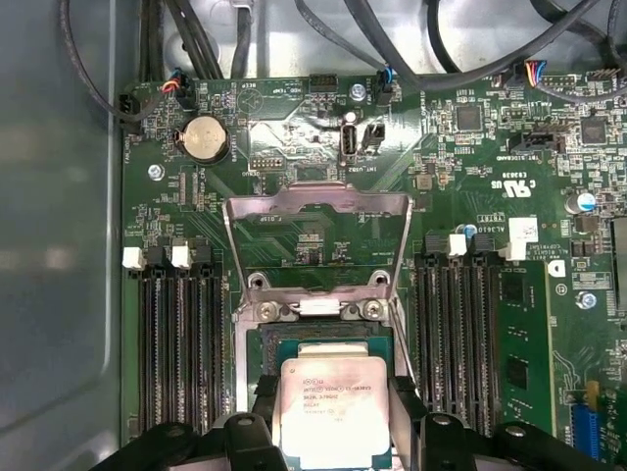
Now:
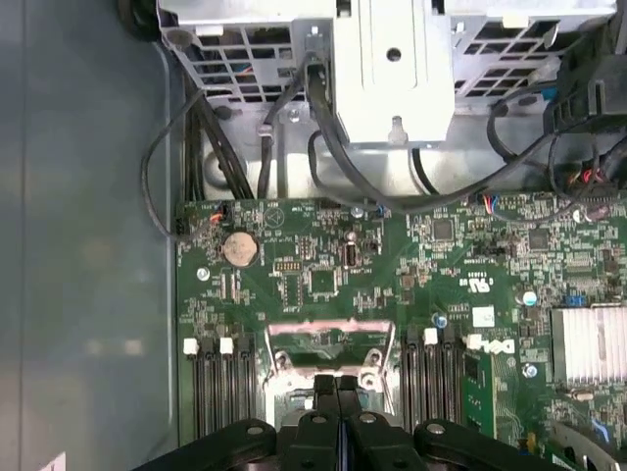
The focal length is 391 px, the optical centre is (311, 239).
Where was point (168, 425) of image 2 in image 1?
[102, 366]
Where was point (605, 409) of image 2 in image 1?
out of view
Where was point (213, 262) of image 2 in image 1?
[170, 158]
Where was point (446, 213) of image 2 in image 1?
[473, 96]
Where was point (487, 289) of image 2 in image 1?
[528, 194]
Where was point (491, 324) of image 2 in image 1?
[534, 239]
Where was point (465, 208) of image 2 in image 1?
[498, 90]
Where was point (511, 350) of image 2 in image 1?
[561, 274]
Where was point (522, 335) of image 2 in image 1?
[575, 253]
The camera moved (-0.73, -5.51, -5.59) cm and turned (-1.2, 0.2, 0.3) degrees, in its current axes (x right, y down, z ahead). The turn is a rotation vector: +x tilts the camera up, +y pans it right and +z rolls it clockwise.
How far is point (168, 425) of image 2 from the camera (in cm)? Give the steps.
Same point in image 1: (102, 366)
Lens distortion: small
Without the rotation = (102, 366) rotated by (1.2, -0.2, -0.3) degrees = (102, 358)
Parallax in y = 358 − 425 = -67 px
Pixels from centre = 358 − 239 = 119 px
Depth = (focal length × move down − pixels from centre × move ahead) / parallax = (391 × (-5.51) − 119 × (-5.59)) / (-67) = (-2154.41 − (-665.21)) / (-67) = -1489.2 / (-67) = 22.2 cm
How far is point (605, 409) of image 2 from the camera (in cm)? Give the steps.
Same point in image 1: out of view, so can't triangulate
Estimated depth ≈ 23.0 cm
